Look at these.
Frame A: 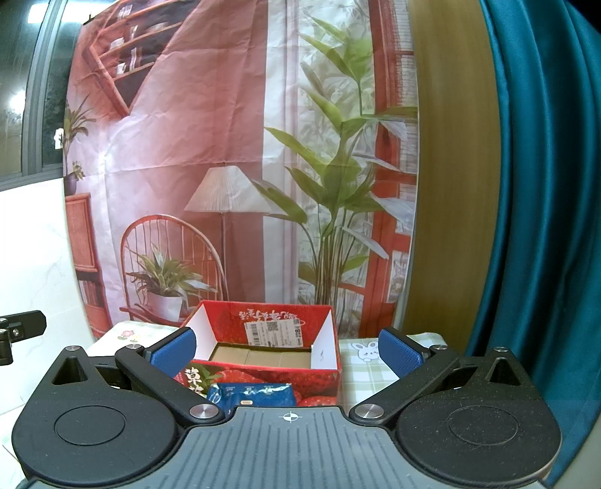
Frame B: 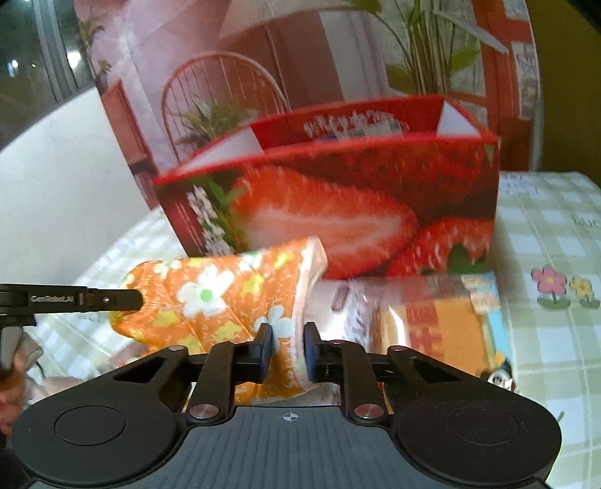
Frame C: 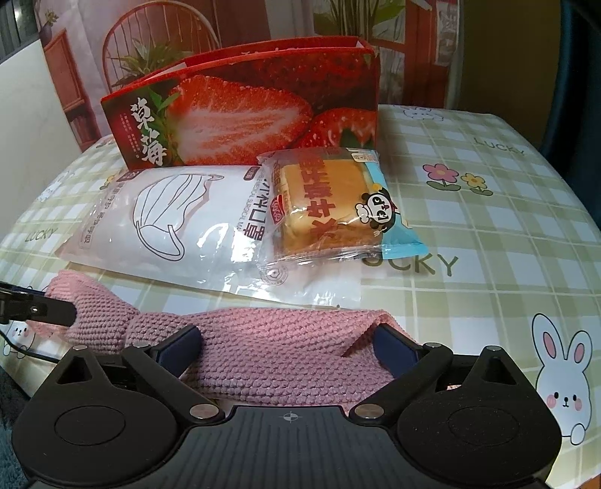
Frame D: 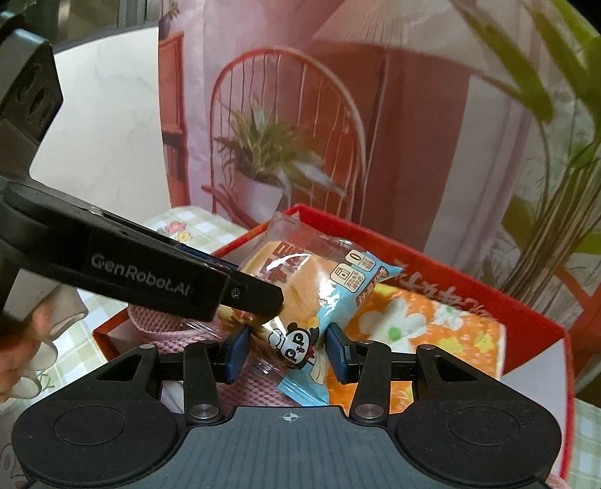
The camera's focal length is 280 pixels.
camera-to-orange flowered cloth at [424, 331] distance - 19.9 cm
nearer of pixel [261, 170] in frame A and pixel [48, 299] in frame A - Pixel [261, 170] in frame A
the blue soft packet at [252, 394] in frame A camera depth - 40.2 cm
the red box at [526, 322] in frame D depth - 17.9 cm
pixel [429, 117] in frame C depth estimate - 38.7 cm
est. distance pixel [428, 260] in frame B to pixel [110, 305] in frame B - 24.9 cm
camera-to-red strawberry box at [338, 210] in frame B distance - 20.6 cm
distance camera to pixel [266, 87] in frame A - 63.3 cm
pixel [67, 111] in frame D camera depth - 67.5 cm
